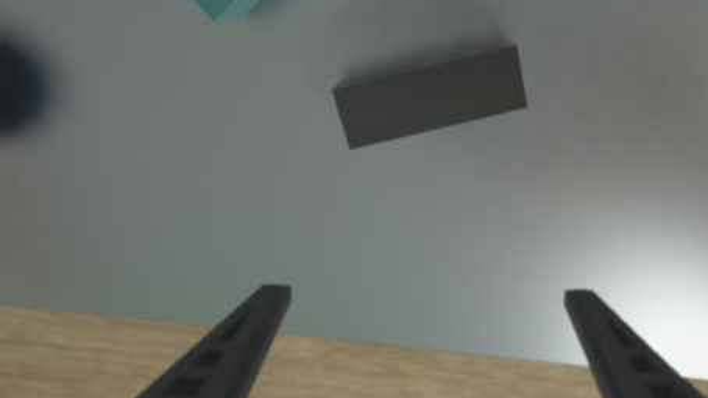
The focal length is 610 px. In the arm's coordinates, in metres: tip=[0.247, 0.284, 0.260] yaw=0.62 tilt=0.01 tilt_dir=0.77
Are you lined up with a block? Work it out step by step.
Block: pixel (431, 94)
Spot straight below the gripper: (426, 127)
Error right in the image ≈ 0.002 m
Error up in the image ≈ 0.017 m
Image right, in the arm's axes = (cos(yaw), sin(yaw)) = (cos(0.62), sin(0.62)) = (0.814, 0.581)
Image up, in the arm's axes = (-sin(yaw), cos(yaw)) = (-0.581, 0.814)
Move = error right · image right + error up · image up = 0.002 · (0.814, 0.581) + 0.017 · (-0.581, 0.814) = (-0.008, 0.015) m
Target = tip + move = (0.247, 0.284) + (-0.008, 0.015) = (0.239, 0.299) m
Length of the move = √((-0.008)² + 0.015²) = 0.017 m
Lined up (within 0.02 m)? 0.017 < 0.02, so yes
